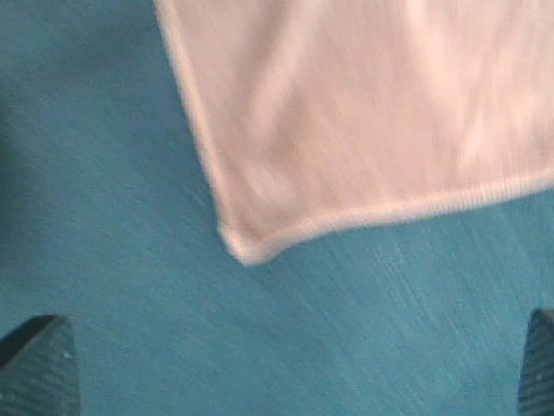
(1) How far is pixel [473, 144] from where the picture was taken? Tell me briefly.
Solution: Looks like 406 millimetres.
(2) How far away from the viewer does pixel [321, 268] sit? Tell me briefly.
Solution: It's about 406 millimetres away.
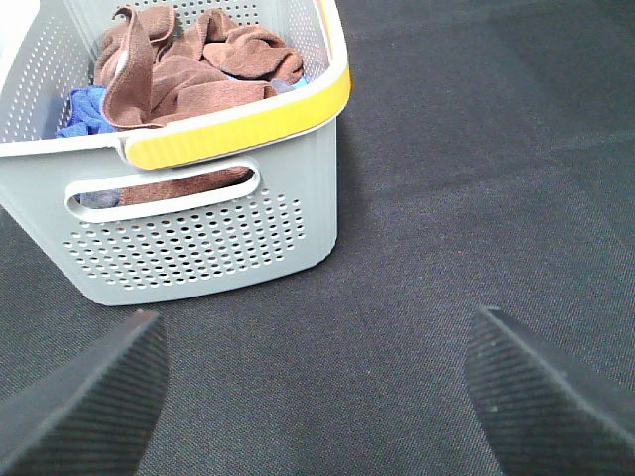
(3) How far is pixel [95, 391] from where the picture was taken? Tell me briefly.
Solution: Looks like 84 millimetres.
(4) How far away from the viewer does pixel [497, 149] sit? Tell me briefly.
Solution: It's about 518 millimetres away.
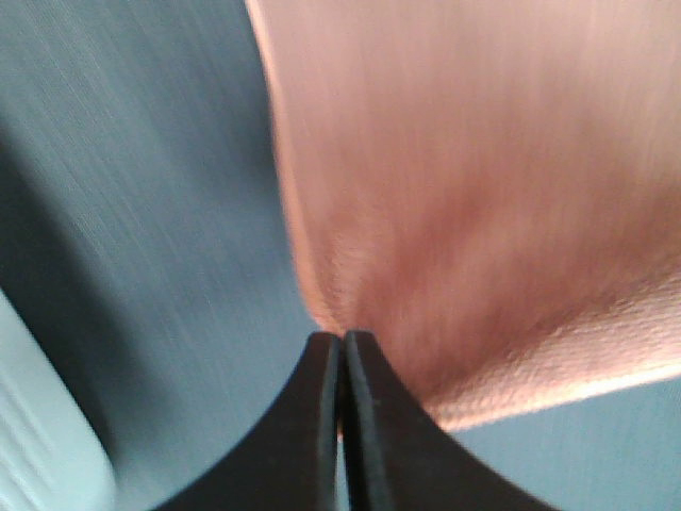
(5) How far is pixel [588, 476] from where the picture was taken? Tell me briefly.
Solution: Looks like 266 millimetres.
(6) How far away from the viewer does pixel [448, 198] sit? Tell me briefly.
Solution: It's about 209 millimetres away.
